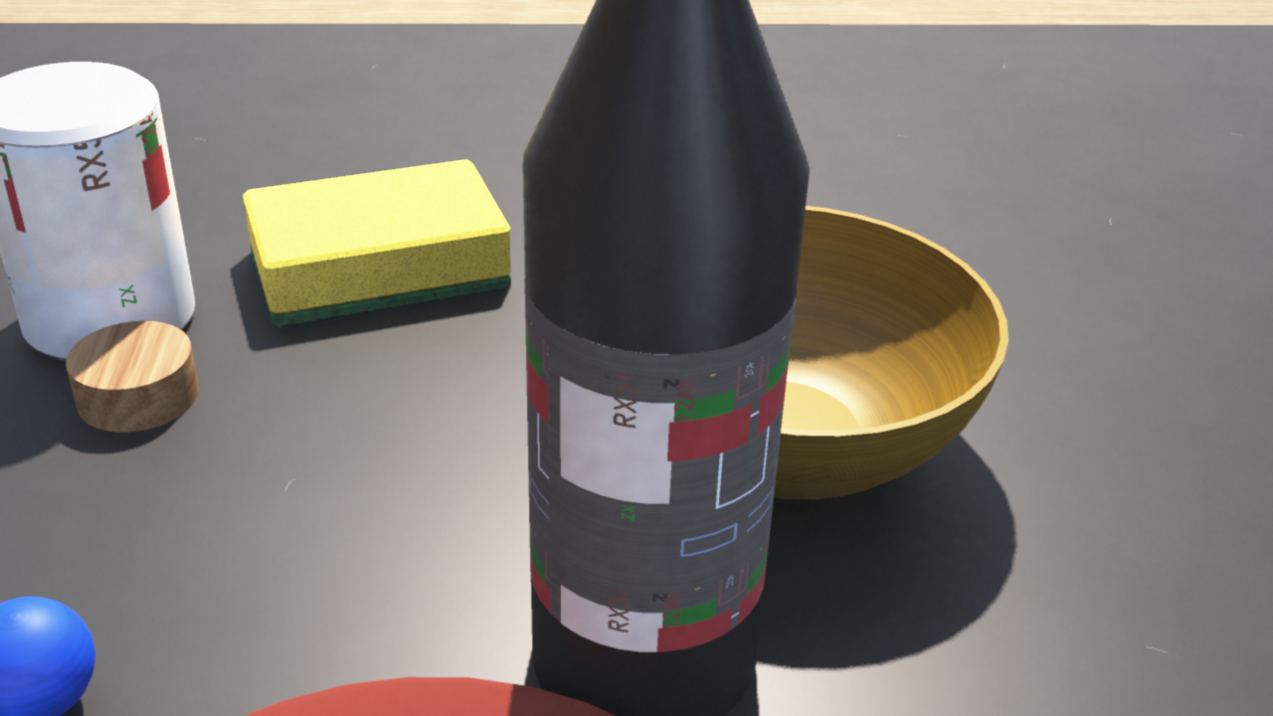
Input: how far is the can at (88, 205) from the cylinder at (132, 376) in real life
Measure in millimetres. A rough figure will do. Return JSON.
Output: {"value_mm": 70}
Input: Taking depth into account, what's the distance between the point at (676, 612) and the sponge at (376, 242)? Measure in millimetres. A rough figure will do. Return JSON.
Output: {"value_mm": 280}
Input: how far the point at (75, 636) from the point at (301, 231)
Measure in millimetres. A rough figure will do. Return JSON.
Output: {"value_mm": 248}
